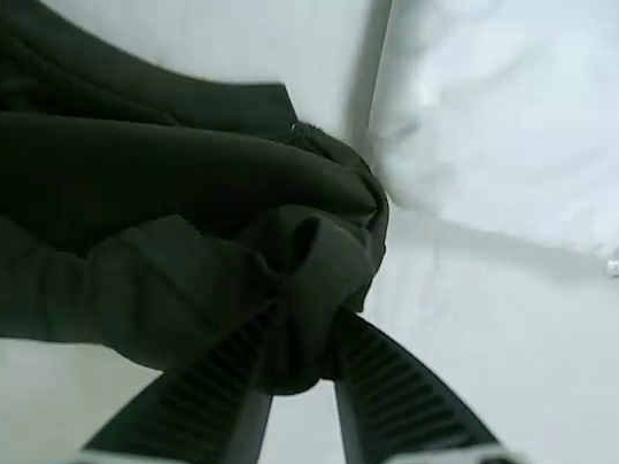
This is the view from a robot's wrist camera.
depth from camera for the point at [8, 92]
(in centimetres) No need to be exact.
About 17 cm.
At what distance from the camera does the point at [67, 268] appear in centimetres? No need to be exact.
About 17 cm.
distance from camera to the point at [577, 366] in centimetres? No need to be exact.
About 20 cm.
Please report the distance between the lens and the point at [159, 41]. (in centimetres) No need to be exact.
About 18 cm.
